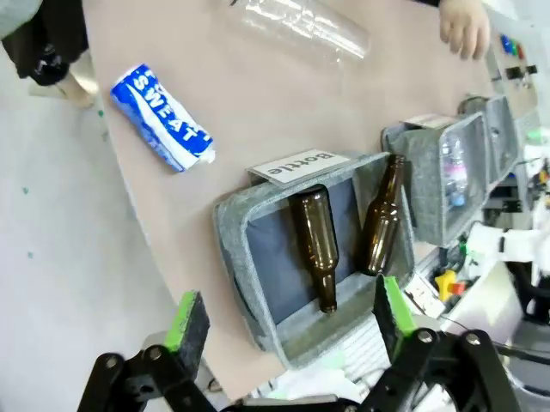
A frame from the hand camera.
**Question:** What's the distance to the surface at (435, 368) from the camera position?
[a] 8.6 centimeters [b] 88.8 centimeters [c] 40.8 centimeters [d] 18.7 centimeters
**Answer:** [a]

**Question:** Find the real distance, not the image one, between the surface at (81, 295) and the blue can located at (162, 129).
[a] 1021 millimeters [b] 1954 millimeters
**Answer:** [a]

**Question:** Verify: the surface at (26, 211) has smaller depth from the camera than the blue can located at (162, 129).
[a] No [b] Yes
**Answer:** [a]

